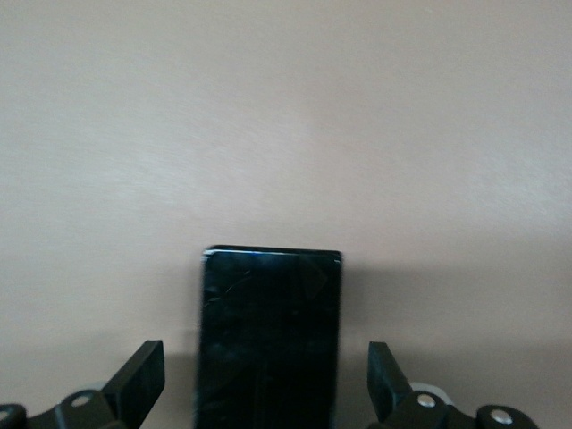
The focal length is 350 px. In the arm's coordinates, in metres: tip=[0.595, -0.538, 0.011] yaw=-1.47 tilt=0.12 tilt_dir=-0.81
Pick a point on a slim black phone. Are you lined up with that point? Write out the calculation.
Slim black phone: at (267, 340)
Going straight down, the gripper lands at: (267, 349)
Error right in the image: about 0.001 m
Error up in the image: about 0.005 m
Image right, in the arm's axes = (cos(yaw), sin(yaw)) = (cos(-1.47), sin(-1.47)) = (0.101, -0.995)
Image up, in the arm's axes = (-sin(yaw), cos(yaw)) = (0.995, 0.101)
Move = error right * image right + error up * image up = 0.001 * (0.101, -0.995) + 0.005 * (0.995, 0.101) = (0.005, 0.000) m
New position = tip + move = (0.595, -0.538) + (0.005, 0.000) = (0.600, -0.538) m
Distance to move = sqrt(0.005^2 + 0.000^2) = 0.005 m
Lined up (within 0.02 m)? 0.005 < 0.02, so yes
